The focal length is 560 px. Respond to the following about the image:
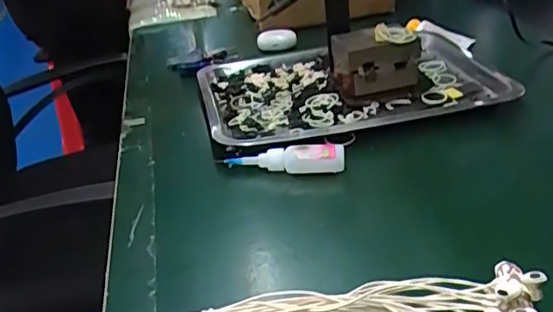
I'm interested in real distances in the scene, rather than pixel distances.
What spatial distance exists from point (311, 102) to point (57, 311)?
1.850 feet

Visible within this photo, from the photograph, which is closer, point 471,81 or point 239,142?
point 239,142

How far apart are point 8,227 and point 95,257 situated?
136mm

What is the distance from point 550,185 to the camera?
496 millimetres

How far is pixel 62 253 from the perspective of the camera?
808 mm

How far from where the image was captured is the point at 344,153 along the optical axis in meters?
0.56

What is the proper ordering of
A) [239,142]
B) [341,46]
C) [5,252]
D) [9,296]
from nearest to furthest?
[239,142]
[341,46]
[5,252]
[9,296]

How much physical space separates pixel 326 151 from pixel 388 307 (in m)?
0.20

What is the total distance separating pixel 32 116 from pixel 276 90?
0.81 metres

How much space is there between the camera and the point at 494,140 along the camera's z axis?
63.9 centimetres

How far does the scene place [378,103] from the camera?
2.183 ft

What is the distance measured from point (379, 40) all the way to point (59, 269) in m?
0.57

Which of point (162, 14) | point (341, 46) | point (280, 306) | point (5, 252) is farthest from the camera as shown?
point (162, 14)

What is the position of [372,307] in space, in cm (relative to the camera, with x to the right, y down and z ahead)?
(6.3, 10.0, 37.3)

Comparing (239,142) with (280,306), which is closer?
(280,306)

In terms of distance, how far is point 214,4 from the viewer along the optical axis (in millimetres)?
1181

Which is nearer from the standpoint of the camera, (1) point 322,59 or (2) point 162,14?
(1) point 322,59

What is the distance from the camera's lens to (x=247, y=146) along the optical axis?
1.894ft

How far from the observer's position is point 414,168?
616 millimetres

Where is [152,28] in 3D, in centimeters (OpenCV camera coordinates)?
(-23.7, -24.2, 107.5)

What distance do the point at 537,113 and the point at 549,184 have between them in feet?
0.40

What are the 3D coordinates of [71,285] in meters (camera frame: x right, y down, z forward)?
(-0.318, 0.201, 0.874)

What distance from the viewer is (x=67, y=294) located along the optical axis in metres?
0.89
